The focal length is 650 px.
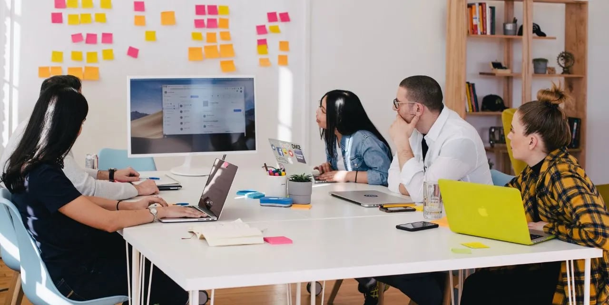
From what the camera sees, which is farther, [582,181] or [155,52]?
[155,52]

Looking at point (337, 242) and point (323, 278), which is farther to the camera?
point (337, 242)

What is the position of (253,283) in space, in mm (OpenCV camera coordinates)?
(-110, 281, 1401)

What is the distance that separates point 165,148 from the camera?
10.6 feet

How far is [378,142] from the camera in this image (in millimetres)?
3244

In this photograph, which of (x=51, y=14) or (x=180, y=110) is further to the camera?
(x=51, y=14)

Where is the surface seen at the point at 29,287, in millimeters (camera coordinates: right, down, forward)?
(-826, 403, 1952)

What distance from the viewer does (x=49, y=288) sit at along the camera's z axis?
193cm

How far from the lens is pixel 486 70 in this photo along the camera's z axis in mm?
5414

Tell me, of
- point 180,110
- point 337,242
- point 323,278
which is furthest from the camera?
point 180,110

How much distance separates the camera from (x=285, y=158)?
295 centimetres

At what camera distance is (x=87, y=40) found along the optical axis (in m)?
4.41

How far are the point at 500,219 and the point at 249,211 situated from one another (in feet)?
2.83

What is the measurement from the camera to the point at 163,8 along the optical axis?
15.0 feet

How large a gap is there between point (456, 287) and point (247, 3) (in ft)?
9.04

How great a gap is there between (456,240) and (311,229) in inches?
16.5

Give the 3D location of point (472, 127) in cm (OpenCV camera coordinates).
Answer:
(67, -10, 260)

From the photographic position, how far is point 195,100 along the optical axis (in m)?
3.26

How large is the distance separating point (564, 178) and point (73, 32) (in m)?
3.54

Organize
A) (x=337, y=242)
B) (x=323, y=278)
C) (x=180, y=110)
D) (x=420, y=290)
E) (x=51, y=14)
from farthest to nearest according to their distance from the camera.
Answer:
(x=51, y=14) > (x=180, y=110) > (x=420, y=290) > (x=337, y=242) > (x=323, y=278)

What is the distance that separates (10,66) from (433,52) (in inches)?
124

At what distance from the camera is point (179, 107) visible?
3236 mm

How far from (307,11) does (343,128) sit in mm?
1753
